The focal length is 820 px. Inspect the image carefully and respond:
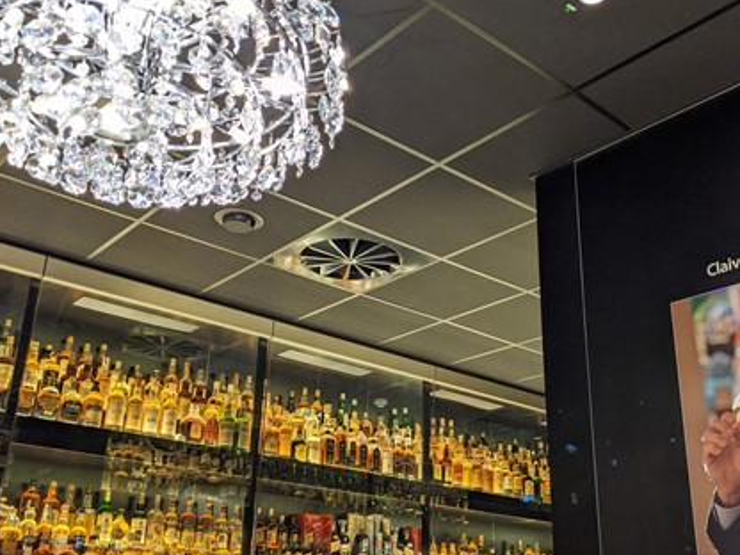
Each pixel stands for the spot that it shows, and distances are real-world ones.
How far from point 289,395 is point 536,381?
72.3 inches

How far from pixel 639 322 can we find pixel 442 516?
2.89 metres

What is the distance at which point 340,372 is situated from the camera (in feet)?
16.7

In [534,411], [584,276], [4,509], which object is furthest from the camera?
[534,411]

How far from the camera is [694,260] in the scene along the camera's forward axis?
2515 mm

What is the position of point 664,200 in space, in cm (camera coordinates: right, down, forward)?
(96, -25, 267)

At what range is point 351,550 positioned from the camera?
4873mm

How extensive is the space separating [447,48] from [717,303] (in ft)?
3.62

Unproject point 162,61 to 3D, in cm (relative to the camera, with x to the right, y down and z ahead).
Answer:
(-41, -43, 165)

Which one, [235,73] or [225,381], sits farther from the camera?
[225,381]

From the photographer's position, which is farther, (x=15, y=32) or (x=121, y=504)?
(x=121, y=504)

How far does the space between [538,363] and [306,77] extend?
378cm

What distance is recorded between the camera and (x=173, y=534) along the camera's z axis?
4.23 metres

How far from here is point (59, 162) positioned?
188cm

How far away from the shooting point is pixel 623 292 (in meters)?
2.70

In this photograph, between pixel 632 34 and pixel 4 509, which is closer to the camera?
pixel 632 34

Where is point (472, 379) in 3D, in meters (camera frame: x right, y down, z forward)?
(0.69, 0.69, 5.53)

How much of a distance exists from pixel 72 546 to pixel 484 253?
2380mm

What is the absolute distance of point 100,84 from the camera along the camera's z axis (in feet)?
5.35

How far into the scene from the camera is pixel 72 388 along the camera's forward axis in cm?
417

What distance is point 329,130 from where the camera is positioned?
6.26 feet

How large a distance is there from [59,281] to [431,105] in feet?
7.26

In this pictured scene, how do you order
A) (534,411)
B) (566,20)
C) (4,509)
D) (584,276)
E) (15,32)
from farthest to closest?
(534,411)
(4,509)
(584,276)
(566,20)
(15,32)
